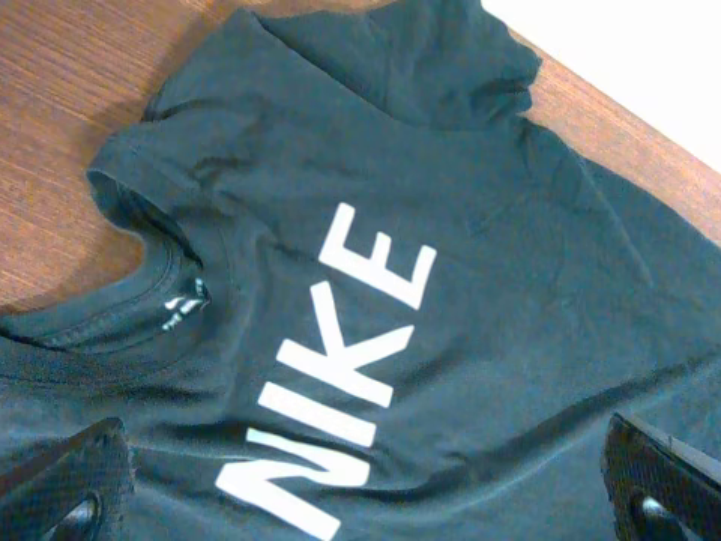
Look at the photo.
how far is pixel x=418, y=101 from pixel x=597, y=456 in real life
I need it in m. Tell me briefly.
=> Pixel x=597, y=456 and pixel x=418, y=101 sit about 0.319 m from each other.
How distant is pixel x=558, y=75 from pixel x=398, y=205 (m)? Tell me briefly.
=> Between pixel x=398, y=205 and pixel x=558, y=75, the distance is 0.215 m.
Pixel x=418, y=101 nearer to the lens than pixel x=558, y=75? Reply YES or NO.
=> YES
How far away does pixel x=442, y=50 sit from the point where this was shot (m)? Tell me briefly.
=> Judging by eye, pixel x=442, y=50 is 0.388 m from the camera.
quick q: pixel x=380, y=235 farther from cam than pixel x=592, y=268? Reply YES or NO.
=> NO
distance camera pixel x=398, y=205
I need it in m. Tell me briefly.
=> The depth of pixel x=398, y=205 is 0.360 m.
